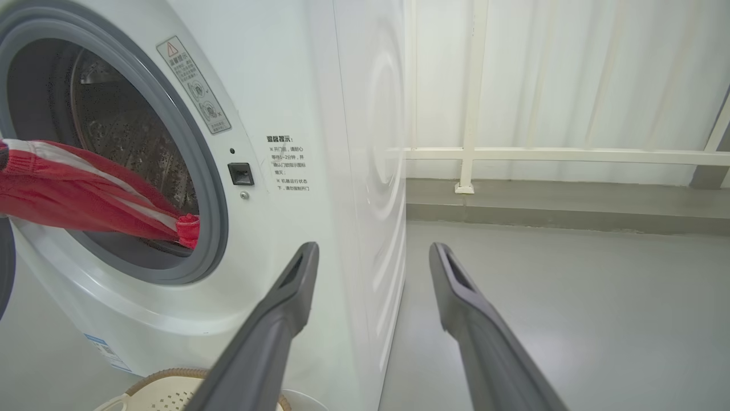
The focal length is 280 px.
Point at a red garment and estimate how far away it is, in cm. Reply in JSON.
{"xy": [69, 190], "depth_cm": 30.6}
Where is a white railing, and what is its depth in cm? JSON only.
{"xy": [467, 153], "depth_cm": 93.6}
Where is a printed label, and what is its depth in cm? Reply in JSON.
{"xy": [171, 49], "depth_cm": 21.7}
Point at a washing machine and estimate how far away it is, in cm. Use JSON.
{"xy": [234, 96], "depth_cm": 20.4}
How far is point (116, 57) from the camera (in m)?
0.229
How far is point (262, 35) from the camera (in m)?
0.179
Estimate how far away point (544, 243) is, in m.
0.838
